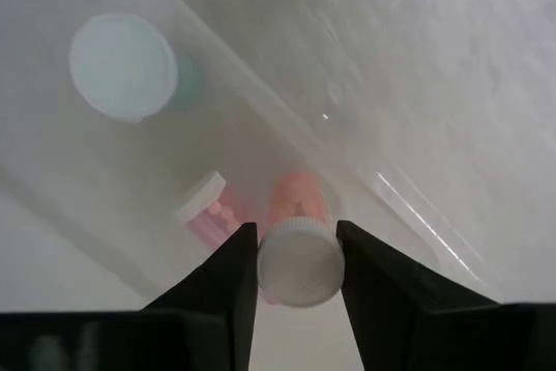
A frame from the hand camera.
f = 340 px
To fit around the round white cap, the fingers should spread 3 centimeters.
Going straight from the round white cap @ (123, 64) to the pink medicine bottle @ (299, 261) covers 7 centimeters.
